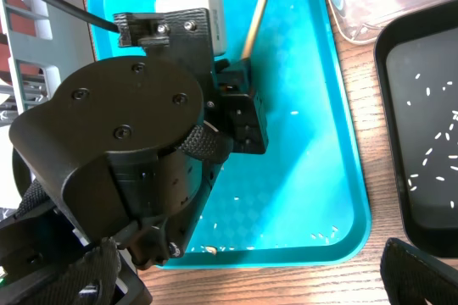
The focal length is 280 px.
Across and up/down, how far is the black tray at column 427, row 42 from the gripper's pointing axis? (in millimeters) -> 150 millimeters to the right / 59 millimeters up
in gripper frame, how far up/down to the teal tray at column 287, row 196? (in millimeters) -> 94 millimeters down
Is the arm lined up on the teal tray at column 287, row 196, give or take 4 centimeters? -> No
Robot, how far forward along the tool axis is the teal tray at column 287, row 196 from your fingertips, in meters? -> 0.175 meters
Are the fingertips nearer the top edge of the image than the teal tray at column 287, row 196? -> No
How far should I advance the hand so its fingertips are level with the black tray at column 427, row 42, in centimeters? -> 17.8 centimeters
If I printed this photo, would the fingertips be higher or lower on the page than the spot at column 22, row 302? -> Higher
